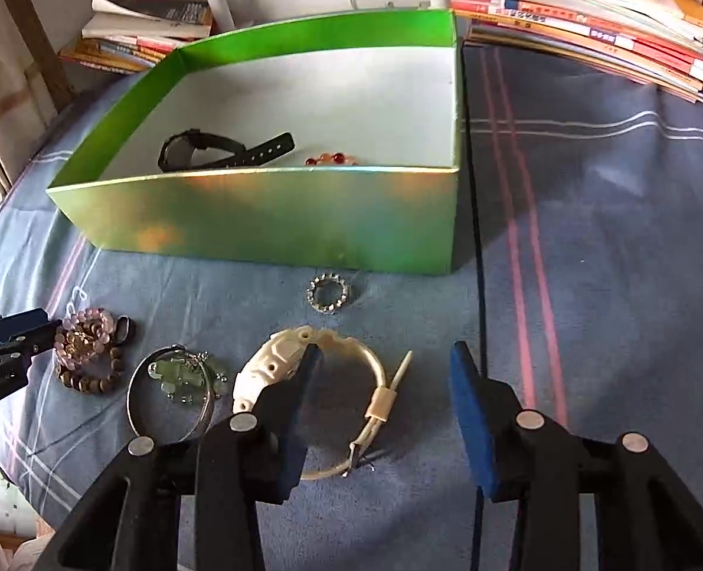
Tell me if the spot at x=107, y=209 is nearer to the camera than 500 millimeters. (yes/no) Yes.
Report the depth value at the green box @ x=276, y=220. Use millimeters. 168 millimeters.
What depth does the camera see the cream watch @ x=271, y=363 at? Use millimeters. 134 millimeters.
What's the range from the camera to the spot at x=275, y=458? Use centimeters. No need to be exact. 7 centimeters.
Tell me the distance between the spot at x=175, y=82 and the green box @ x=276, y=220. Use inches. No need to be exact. 10 inches.
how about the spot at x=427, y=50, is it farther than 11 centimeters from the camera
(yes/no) Yes.
